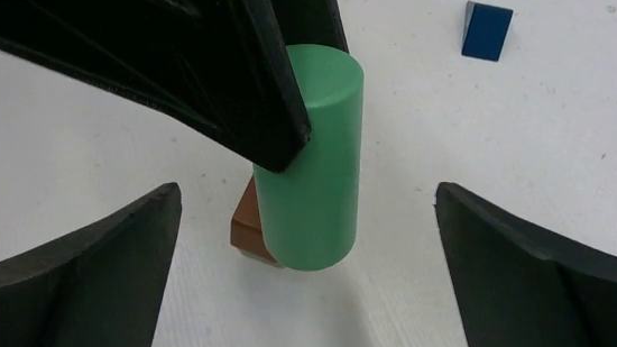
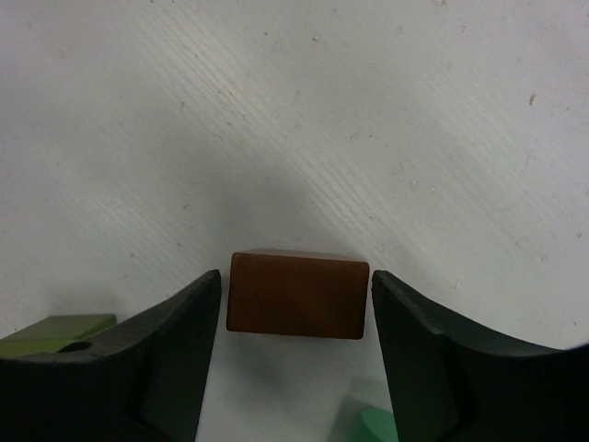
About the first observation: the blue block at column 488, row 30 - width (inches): 1.2
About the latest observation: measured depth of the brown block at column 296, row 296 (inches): 5.2
